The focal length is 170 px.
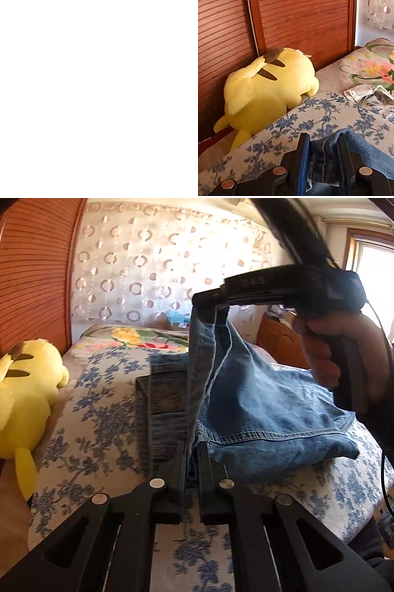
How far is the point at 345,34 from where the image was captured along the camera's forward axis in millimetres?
1063

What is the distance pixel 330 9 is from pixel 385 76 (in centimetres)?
49.0

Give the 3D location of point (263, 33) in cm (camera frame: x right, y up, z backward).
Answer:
(-14.0, 26.2, -68.8)

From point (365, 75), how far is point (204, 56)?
631mm

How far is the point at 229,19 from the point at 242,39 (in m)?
0.10

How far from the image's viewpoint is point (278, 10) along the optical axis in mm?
679

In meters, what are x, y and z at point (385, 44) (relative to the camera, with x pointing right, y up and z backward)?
(0.503, 0.309, -0.885)

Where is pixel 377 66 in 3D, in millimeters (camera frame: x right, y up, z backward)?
(359, 144, -725)

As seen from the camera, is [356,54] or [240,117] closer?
[240,117]

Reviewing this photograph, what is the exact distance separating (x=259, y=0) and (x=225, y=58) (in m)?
0.26

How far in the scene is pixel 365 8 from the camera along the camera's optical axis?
5.259 feet

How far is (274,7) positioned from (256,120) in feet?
1.49

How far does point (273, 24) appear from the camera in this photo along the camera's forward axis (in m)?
0.69

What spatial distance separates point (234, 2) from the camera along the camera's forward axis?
0.55 metres

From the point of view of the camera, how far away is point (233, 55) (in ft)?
2.16

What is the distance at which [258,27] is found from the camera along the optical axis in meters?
0.66

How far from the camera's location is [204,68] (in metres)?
0.59

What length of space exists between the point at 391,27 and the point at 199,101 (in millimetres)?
1753

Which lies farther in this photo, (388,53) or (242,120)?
(388,53)

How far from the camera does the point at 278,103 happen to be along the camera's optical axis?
1.958 feet

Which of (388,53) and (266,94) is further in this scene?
(388,53)
